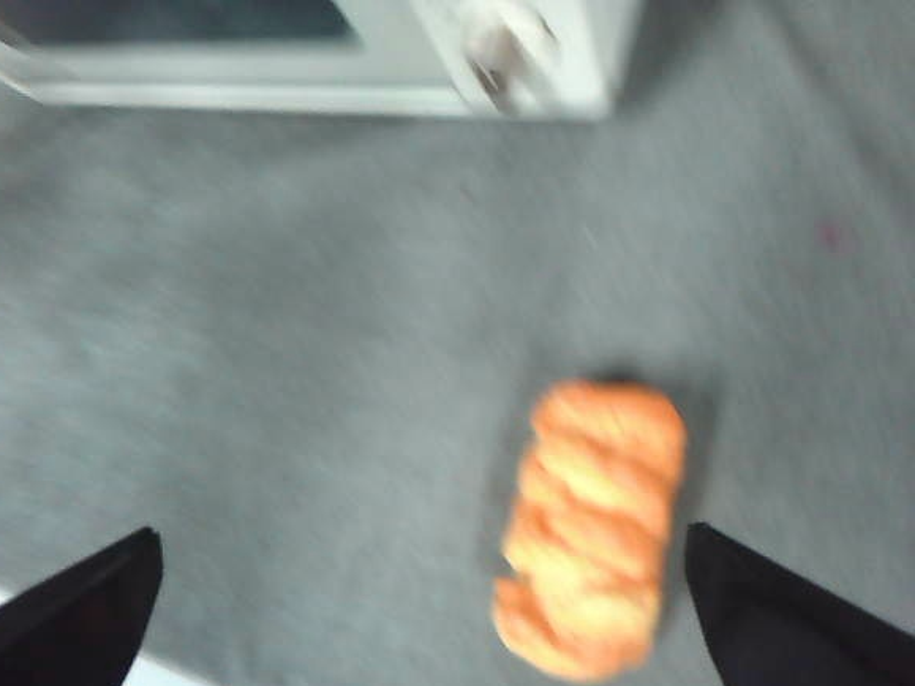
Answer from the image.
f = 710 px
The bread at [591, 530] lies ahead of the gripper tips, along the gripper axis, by 11.8 cm.
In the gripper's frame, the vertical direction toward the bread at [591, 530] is down.
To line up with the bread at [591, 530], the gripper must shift right.
